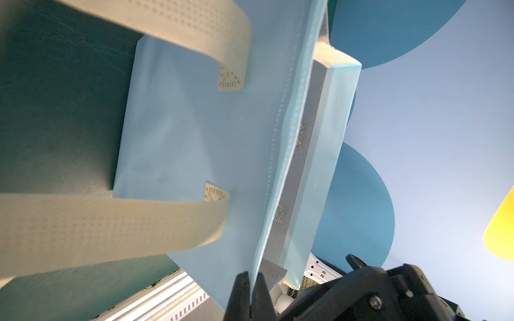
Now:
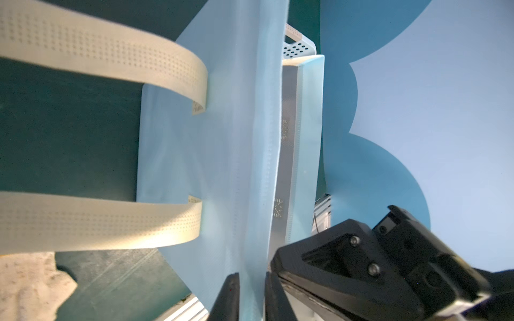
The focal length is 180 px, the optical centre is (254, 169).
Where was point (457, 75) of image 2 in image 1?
[448, 105]
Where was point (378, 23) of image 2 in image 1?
[389, 36]
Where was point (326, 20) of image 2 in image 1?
[340, 19]
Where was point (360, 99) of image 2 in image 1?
[357, 108]
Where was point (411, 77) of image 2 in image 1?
[408, 98]
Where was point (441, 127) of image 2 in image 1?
[424, 150]
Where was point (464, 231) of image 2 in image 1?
[423, 247]
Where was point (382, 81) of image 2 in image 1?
[381, 96]
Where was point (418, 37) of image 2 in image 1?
[423, 60]
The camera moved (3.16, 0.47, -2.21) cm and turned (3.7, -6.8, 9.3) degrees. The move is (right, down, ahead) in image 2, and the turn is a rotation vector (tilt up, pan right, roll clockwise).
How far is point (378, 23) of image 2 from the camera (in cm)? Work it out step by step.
In image 1: (389, 36)
Lens distortion: small, but non-square pixels can throw off triangulation
Depth by eye ~ 51.6 cm
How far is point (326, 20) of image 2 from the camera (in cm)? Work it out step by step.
In image 1: (340, 19)
Lens distortion: small, but non-square pixels can throw off triangulation
Depth by eye ~ 60.3 cm
